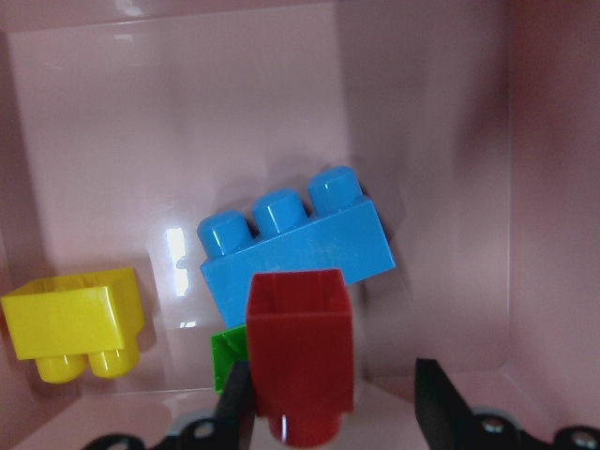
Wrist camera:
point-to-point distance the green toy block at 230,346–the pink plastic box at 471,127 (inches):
7.1
